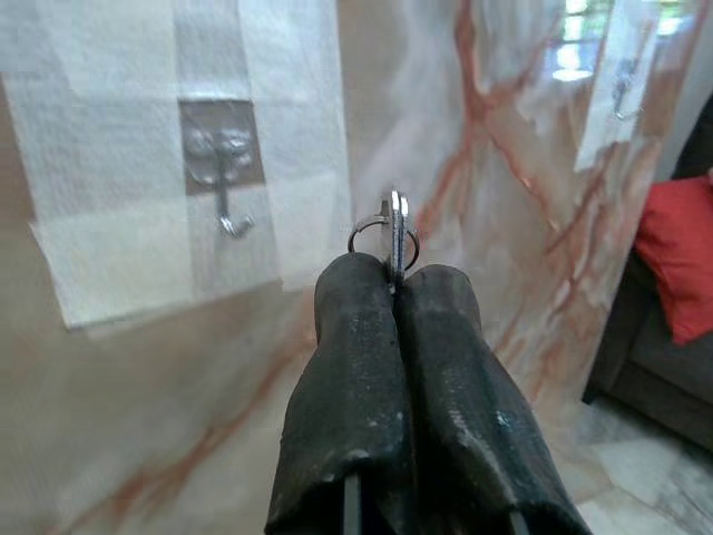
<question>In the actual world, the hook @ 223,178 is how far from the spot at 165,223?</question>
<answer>Close to 2.0 cm.</answer>
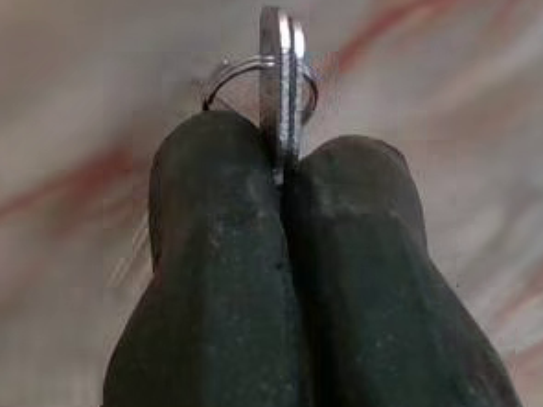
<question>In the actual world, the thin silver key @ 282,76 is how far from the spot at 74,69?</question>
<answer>Close to 3.2 cm.</answer>
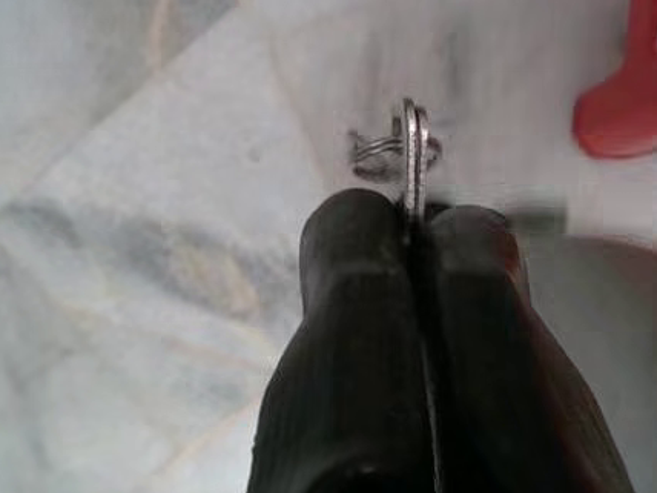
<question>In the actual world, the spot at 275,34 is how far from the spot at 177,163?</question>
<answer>Close to 16.8 cm.</answer>
